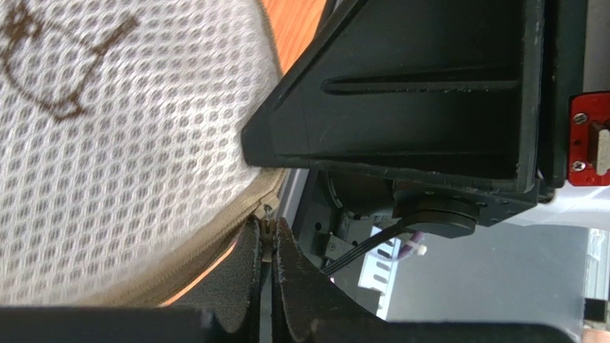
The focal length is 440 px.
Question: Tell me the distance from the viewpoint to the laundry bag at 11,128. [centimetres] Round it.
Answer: Somewhere near 11 centimetres.

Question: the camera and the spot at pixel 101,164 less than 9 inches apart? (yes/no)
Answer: yes

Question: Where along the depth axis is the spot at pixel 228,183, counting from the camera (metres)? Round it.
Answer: About 0.14 metres from the camera.

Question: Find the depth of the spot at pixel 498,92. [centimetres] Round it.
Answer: The camera is 11 centimetres from the spot at pixel 498,92.

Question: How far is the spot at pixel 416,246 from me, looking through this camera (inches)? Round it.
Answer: Roughly 16 inches.

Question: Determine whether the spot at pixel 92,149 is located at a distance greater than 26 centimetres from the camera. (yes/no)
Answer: no

